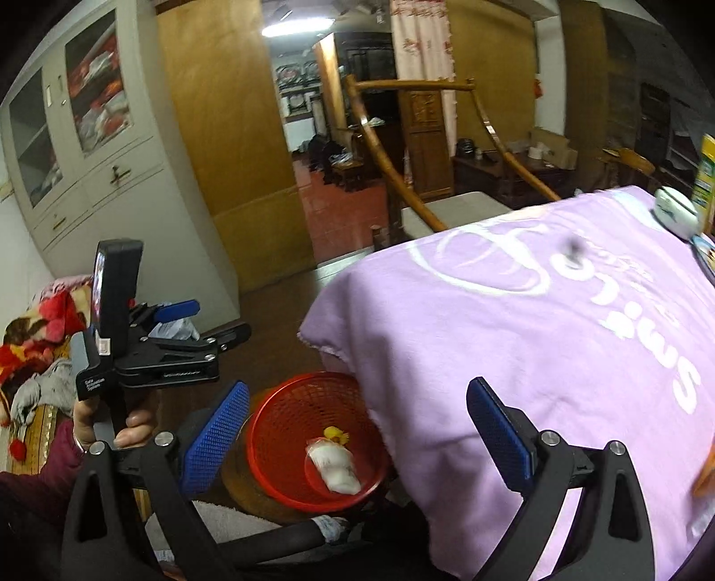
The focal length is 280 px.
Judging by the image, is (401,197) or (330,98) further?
(330,98)

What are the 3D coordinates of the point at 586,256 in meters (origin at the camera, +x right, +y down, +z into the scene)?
(0.242, -0.051, 0.216)

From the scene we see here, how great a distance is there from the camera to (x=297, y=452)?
1.214 ft

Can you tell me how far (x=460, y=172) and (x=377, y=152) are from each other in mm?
1051

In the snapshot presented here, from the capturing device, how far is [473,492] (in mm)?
118

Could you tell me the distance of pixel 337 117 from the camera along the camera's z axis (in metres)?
2.650

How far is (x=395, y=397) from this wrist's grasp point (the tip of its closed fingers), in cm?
5.9

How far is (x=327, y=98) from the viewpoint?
8.587 feet

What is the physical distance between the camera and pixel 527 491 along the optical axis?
0.175 feet

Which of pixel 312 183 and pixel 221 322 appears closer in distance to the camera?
pixel 221 322

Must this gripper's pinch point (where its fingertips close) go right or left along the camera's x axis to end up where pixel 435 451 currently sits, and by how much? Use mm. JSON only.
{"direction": "right", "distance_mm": 43}

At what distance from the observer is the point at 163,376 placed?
15.9 cm

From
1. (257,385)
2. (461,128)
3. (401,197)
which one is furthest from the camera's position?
(461,128)

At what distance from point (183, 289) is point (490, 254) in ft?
3.687

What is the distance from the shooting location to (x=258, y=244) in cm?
134.9

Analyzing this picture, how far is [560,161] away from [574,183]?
0.225m

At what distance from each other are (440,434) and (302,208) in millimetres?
1372

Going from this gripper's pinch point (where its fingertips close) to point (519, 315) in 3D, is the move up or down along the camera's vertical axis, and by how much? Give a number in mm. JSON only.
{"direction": "up", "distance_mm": 28}

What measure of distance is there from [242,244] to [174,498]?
1.442 meters

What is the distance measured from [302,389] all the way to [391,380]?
0.237 metres

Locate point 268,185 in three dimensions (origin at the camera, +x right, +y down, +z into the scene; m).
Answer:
(-0.451, -0.583, 1.207)

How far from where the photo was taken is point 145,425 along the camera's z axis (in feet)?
0.499

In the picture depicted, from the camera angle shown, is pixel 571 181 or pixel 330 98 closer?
pixel 571 181

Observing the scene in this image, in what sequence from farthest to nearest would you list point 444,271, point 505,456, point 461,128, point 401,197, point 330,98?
point 330,98, point 461,128, point 401,197, point 444,271, point 505,456

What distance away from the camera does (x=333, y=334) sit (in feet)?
0.892

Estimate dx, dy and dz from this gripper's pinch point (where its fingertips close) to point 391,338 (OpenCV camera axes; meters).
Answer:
(0.022, -0.012, 0.069)

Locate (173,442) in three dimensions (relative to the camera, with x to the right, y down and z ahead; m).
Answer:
(-0.056, 0.042, 0.061)
